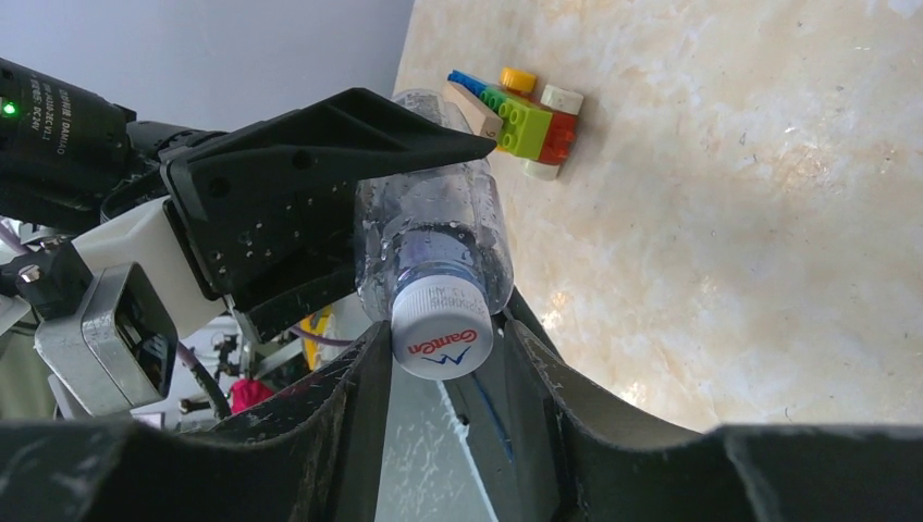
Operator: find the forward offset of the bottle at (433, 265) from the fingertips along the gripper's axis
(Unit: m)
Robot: around 0.014 metres
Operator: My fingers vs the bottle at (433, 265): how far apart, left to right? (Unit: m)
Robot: left by 0.005 metres
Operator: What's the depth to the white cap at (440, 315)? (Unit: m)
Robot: around 0.132 metres
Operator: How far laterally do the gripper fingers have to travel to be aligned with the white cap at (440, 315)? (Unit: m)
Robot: left by 0.002 metres
